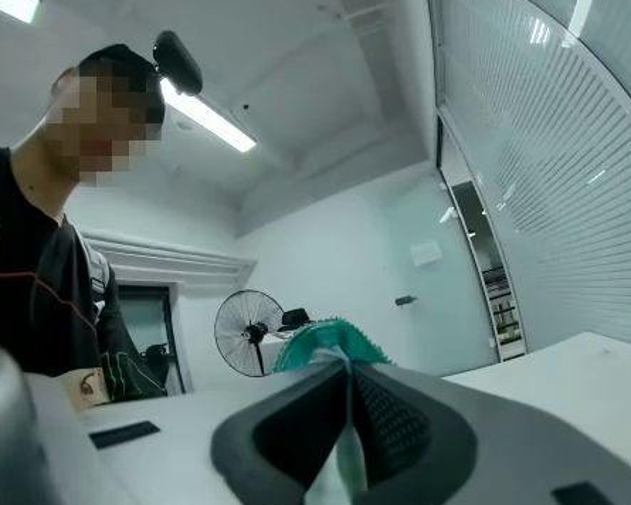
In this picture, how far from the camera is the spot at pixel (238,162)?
Approx. 3.00 m.

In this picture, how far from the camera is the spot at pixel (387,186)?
Approx. 2.33 m.

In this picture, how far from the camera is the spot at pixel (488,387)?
Approx. 0.38 m.

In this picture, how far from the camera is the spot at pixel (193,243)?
Approx. 2.86 m.

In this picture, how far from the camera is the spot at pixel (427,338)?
Approx. 1.85 m.

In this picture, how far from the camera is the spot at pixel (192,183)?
Approx. 3.01 m.

